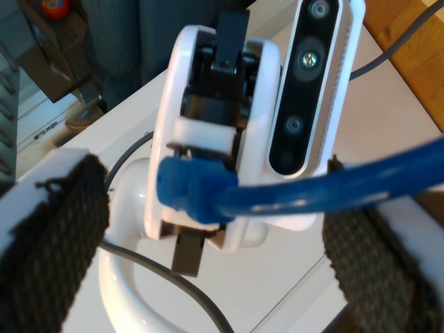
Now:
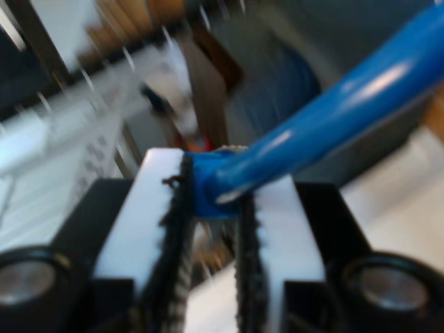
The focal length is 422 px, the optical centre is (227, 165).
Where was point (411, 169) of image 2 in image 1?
[278, 12]
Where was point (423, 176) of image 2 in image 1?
[289, 19]
